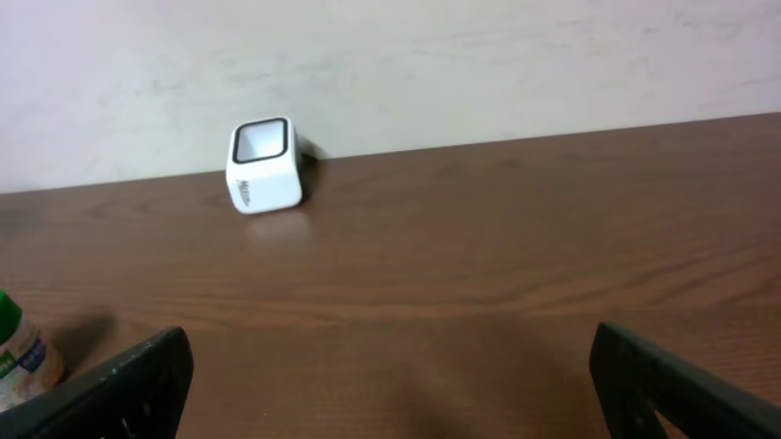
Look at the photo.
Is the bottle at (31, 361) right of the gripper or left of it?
left
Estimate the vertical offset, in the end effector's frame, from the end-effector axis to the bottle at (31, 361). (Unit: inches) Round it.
6 inches down
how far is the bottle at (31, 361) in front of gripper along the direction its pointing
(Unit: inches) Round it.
6 inches
